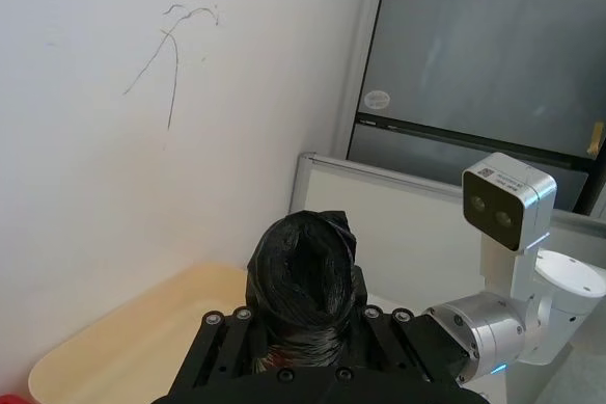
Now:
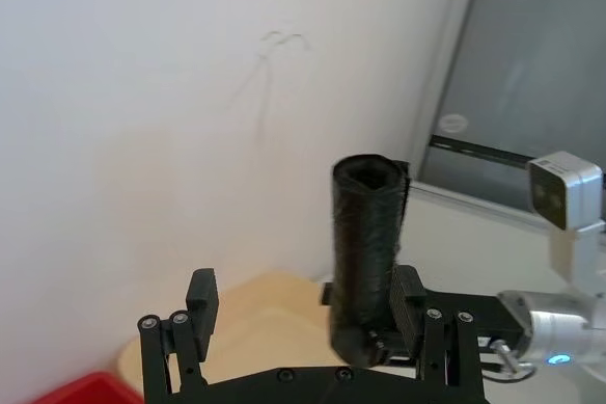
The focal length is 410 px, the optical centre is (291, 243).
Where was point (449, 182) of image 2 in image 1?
[377, 159]
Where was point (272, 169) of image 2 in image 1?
[190, 156]
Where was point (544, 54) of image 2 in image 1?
[457, 30]
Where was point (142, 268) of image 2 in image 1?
[47, 274]
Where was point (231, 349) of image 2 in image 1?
[163, 348]
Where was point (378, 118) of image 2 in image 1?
[301, 97]
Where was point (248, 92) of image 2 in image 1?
[153, 73]
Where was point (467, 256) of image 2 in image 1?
[397, 231]
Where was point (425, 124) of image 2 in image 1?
[350, 102]
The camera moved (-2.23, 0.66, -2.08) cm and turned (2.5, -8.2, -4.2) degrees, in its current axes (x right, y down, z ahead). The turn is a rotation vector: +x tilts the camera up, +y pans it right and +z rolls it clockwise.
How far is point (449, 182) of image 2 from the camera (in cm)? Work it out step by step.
In image 1: (377, 159)
Lens distortion: small
With the camera's turn undone = (377, 159) rotated by (-2.5, 8.2, 4.2) degrees = (445, 183)
Shift in x = 445 - 449 = -4 px, too small to triangulate
Depth by eye ≈ 122.0 cm
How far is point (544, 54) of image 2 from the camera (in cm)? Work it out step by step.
In image 1: (457, 30)
Lens distortion: small
With the camera's turn undone = (457, 30) rotated by (-2.5, 8.2, 4.2) degrees = (541, 53)
Shift in x = 541 - 544 = -3 px, too small to triangulate
Depth by eye ≈ 102.8 cm
